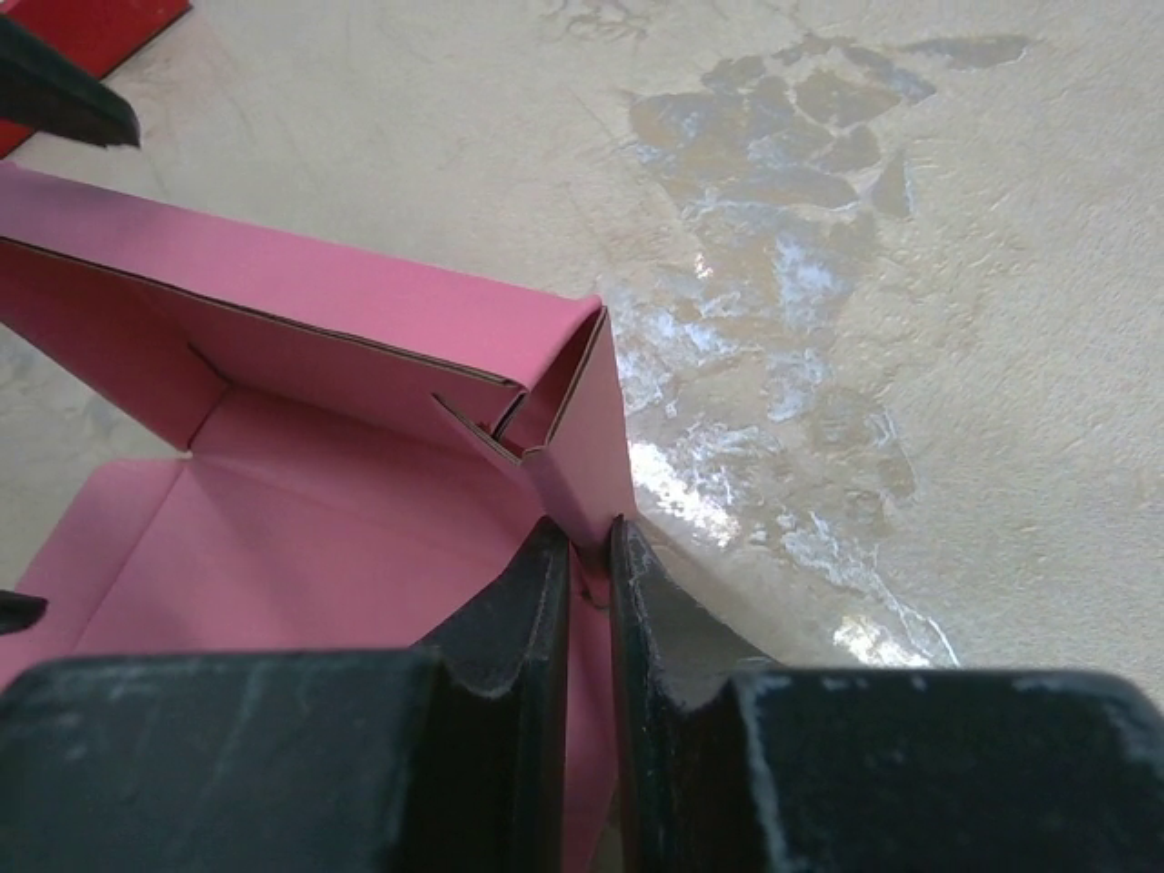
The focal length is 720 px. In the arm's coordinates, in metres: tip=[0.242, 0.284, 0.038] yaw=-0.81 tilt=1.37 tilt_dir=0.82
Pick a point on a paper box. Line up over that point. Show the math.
Paper box: at (382, 417)
Spot straight below the gripper: (589, 533)
Offset right in the image ~ -0.054 m
Offset up in the image ~ 0.036 m
Image right, in the arm's axes = (cos(yaw), sin(yaw)) = (cos(-0.81), sin(-0.81)) = (0.689, -0.724)
Image up, in the arm's axes = (-sin(yaw), cos(yaw)) = (0.724, 0.689)
Move = offset right * image right + offset up * image up = -0.054 * (0.689, -0.724) + 0.036 * (0.724, 0.689) = (-0.011, 0.064) m
Target = tip + move = (0.242, 0.284) + (-0.011, 0.064) = (0.231, 0.348) m
Distance to move = sqrt((-0.011)**2 + 0.064**2) = 0.065 m
Already lined up (within 0.02 m)? 0.065 >= 0.02, so no
